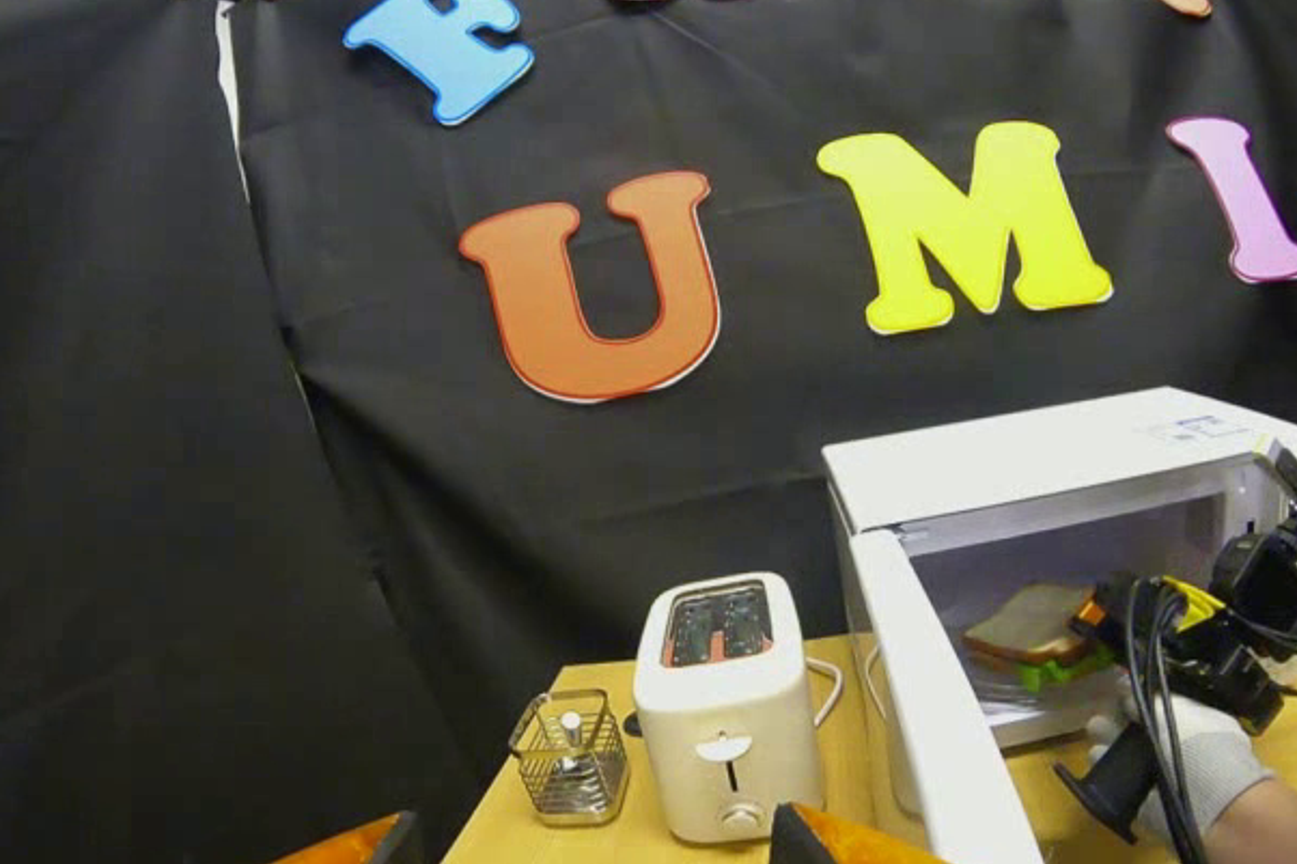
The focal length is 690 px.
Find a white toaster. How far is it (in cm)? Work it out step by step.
Position in the image: (724, 705)
Opposite edges: (640, 723), (808, 698)
Apparent span = √((808 − 640)² + (723 − 698)²) = 170 px
Real span ≈ 10.9 cm
Depth = focal length × real span / apparent span = 690 × 10.9 / 170 = 44.2 cm
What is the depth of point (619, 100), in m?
0.684
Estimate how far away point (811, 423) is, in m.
0.755
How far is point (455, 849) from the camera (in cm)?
50.8
